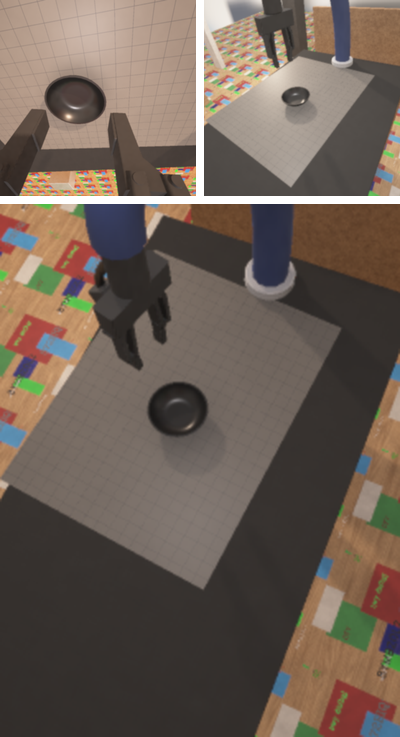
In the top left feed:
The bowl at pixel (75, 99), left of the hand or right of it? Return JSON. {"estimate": "left"}
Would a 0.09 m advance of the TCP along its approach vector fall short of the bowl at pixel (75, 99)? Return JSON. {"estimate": true}
